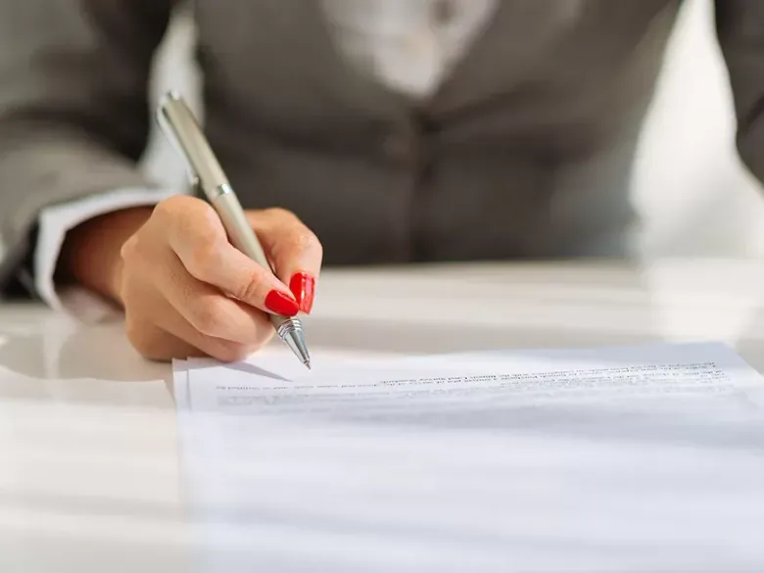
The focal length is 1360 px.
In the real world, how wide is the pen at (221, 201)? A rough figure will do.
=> 0.01 meters
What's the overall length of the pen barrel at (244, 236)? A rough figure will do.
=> 0.06 meters
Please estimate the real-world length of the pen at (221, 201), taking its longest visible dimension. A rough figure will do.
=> 0.13 meters
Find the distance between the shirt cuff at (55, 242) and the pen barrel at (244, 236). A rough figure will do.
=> 0.13 meters
